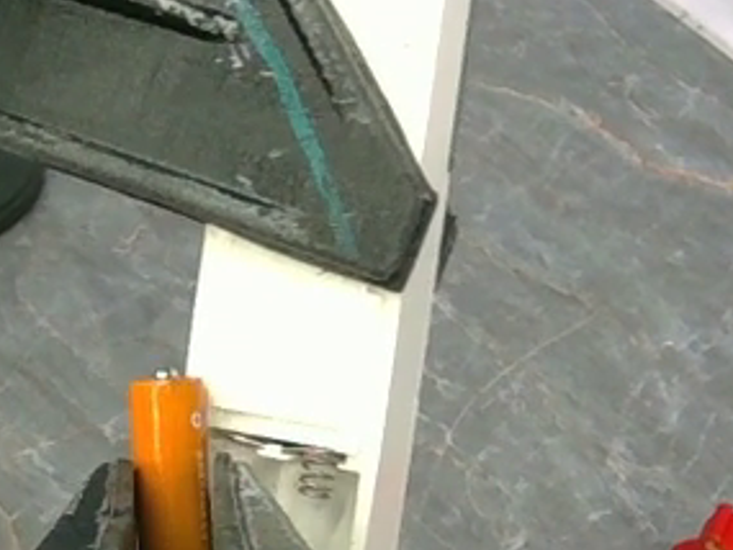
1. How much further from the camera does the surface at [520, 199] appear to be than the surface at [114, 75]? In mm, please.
about 485 millimeters
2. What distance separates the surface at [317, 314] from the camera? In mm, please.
about 150 millimeters
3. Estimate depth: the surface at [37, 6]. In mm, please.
about 153 millimeters
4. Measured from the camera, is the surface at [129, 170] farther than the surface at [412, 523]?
no
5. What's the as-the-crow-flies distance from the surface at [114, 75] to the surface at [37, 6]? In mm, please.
about 16 millimeters
